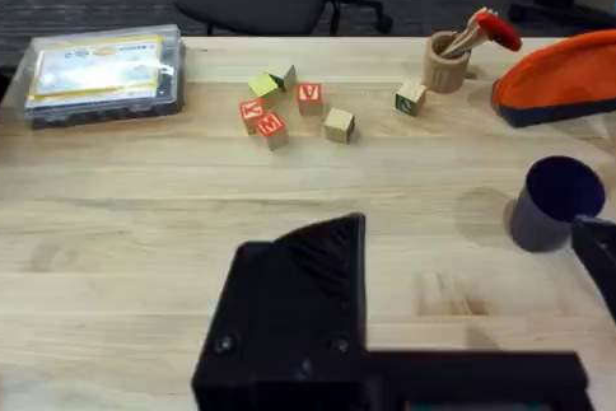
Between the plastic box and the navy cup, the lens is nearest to the navy cup.
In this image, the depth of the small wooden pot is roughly 23.3 in.
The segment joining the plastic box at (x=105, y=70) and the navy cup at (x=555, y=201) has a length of 23.1 in.
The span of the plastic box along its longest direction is 9.6 in.
